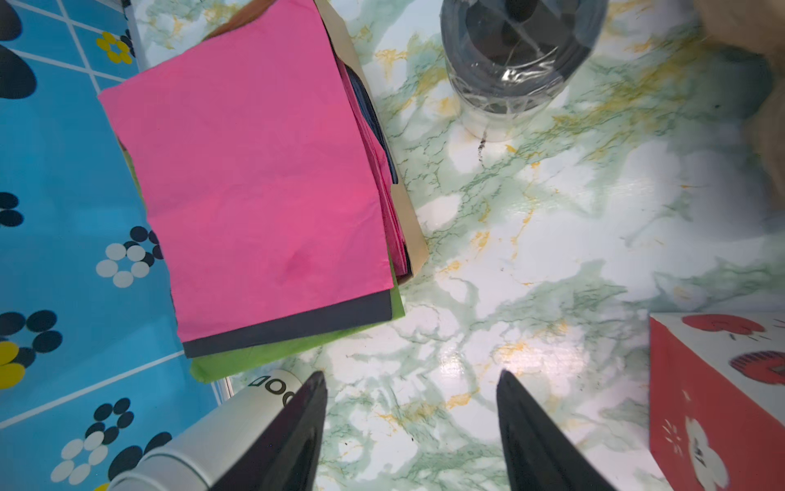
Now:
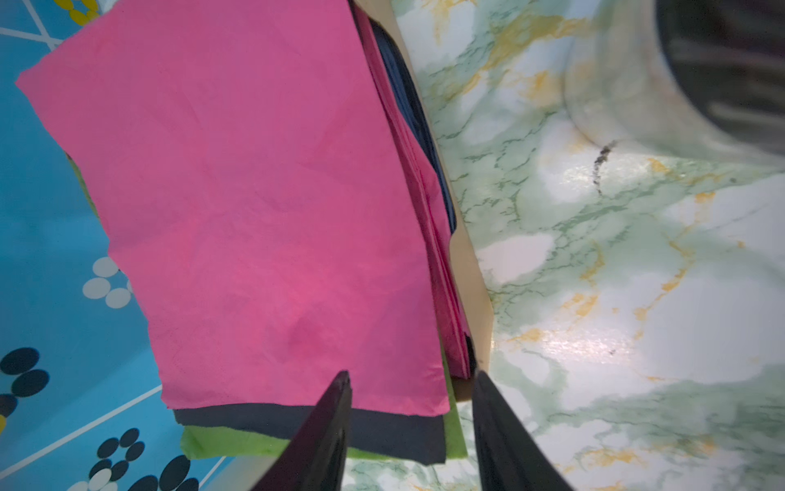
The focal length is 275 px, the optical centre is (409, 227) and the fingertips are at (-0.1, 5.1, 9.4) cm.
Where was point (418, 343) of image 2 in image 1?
[374, 248]
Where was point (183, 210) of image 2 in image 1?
[211, 183]
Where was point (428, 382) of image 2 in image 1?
[380, 270]
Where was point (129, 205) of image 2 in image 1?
[170, 181]
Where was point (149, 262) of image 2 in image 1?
[180, 223]
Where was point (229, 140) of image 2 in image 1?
[252, 133]
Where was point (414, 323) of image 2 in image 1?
[372, 238]
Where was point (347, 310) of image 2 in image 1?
[329, 239]
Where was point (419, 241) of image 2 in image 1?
[374, 189]
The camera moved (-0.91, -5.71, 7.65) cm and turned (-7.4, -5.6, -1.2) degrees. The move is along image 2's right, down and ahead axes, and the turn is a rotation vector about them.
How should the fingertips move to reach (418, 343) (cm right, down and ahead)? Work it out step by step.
In image 1: (374, 248)
Lens distortion: small
Without the rotation = (374, 248) rotated by (7.4, 5.6, 1.2) degrees = (401, 212)
Parallax in y = 212 - 343 = -131 px
Pixels from centre = 212 - 227 = -15 px
Depth = (focal length * move down - pixels from centre * move ahead) / parallax = (275 * (-5.71) - (-15) * 7.65) / (-131) = (-1570.25 - (-114.75)) / (-131) = -1455.5 / (-131) = 11.1 cm
Right of the camera: about 0.4 cm
Down from the camera: about 4.4 cm
From the fingertips = (right, down, depth) - fingertips = (0.4, 4.4, 11.1) - (-0.1, 5.1, 9.4) = (0.5, -0.7, 1.7) cm
Would the fingertips close on that exact spot? no
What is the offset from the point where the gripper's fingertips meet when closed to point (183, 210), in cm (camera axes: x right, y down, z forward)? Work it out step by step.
In image 1: (211, 183)
Lens distortion: small
Without the rotation = (211, 183) rotated by (7.4, 5.6, 1.2) degrees = (246, 146)
Parallax in y = 146 - 210 = -64 px
Pixels from centre = 146 - 227 = -81 px
Depth = (focal length * move down - pixels from centre * move ahead) / parallax = (275 * (-5.71) - (-81) * 7.65) / (-64) = (-1570.25 - (-619.65)) / (-64) = -950.6 / (-64) = 14.9 cm
Right of the camera = (x - centre x) * depth / focal length = (183 - 409) * 14.9 / 275 = -12.2 cm
Down from the camera = (y - centre y) * depth / focal length = (210 - 227) * 14.9 / 275 = -0.9 cm
From the fingertips = (right, down, depth) - fingertips = (-12.2, -0.9, 14.9) - (-0.1, 5.1, 9.4) = (-12.1, -6.0, 5.5) cm
Would the fingertips close on that exact spot? no
